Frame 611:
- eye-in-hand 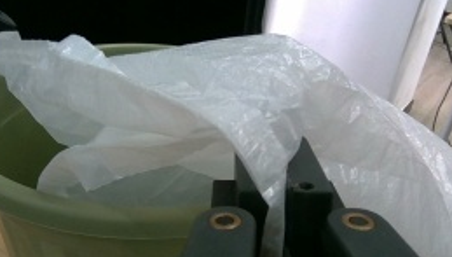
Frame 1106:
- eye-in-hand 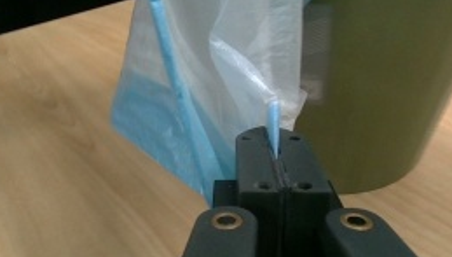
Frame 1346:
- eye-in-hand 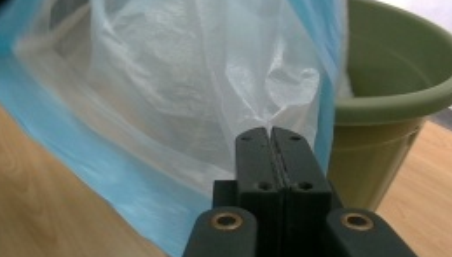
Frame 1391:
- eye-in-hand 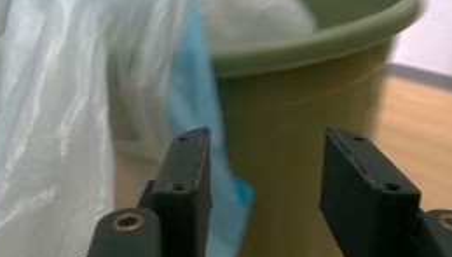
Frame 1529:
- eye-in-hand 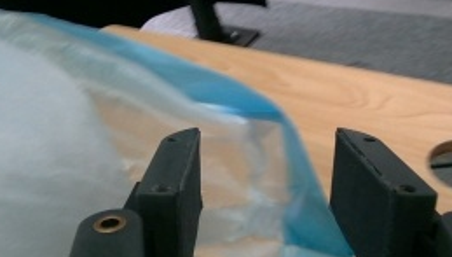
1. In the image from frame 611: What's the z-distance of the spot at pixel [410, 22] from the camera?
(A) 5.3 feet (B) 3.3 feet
(A)
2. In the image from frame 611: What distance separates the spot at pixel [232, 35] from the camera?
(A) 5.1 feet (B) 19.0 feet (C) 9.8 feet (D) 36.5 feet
(A)
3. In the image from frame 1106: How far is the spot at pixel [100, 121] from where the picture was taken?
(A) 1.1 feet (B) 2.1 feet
(A)
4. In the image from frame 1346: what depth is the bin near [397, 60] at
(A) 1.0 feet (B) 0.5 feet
(A)
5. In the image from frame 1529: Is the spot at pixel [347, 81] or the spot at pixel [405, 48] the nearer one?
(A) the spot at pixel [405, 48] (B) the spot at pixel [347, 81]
(B)
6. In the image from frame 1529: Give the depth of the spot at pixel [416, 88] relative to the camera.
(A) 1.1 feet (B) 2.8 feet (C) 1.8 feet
(A)
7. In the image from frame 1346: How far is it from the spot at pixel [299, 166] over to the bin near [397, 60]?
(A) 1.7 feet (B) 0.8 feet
(B)
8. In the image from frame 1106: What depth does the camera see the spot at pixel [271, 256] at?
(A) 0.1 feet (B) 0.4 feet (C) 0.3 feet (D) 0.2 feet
(C)
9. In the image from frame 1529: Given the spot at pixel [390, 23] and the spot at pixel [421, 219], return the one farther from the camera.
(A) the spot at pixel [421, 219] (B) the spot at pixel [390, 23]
(B)
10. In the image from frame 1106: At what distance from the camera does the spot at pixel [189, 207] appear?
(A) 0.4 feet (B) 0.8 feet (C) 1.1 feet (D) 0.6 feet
(B)
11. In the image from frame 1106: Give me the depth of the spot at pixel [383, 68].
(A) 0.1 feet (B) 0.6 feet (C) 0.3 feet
(B)
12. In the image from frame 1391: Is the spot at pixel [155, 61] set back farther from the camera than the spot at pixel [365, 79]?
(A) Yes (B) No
(B)
